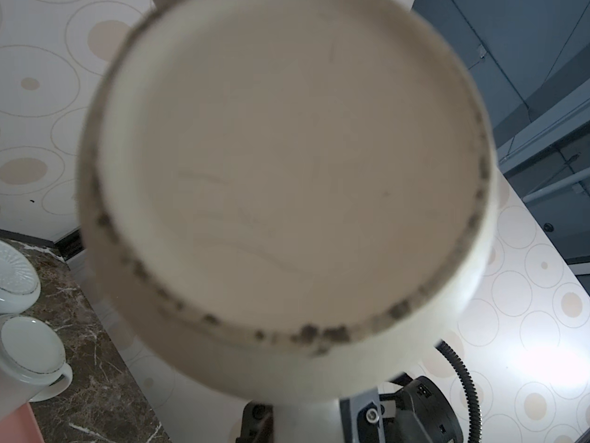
Input: left or right: which way must the mug located at column 10, row 367 be moved to line up with the gripper?
Output: Right.
Input: If the gripper moves 100 millimeters straight forward, do its fingertips undershoot the position level with the mug located at column 10, row 367? (Y/N)
Output: Y.
